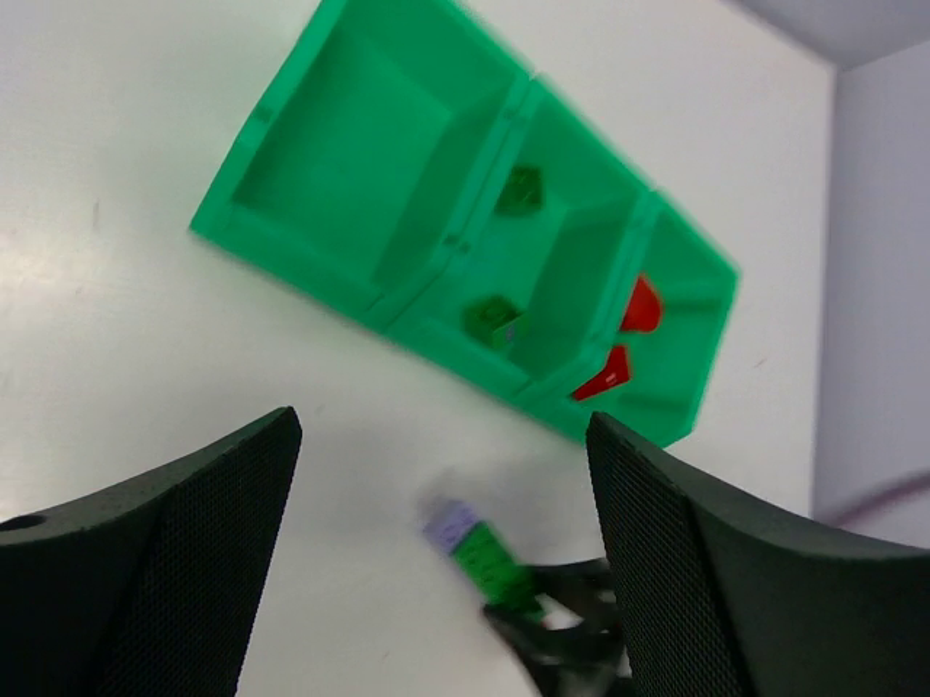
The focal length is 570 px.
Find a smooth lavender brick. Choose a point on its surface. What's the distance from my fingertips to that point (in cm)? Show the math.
Where the fingertips would meet: at (440, 419), depth ≈ 14.9 cm
Smooth lavender brick: at (451, 526), depth ≈ 35.8 cm
Forward = object depth − fingertip depth = 35.8 − 14.9 = 20.9 cm
Right of the fingertips ≈ -0.2 cm
Down from the fingertips ≈ 9.2 cm
Total distance = √(forward² + right² + down²) = √(20.9² + (-0.2)² + 9.2²) = 22.8 cm
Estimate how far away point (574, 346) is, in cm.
37.6
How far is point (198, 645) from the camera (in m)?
0.097
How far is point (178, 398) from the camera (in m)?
0.319
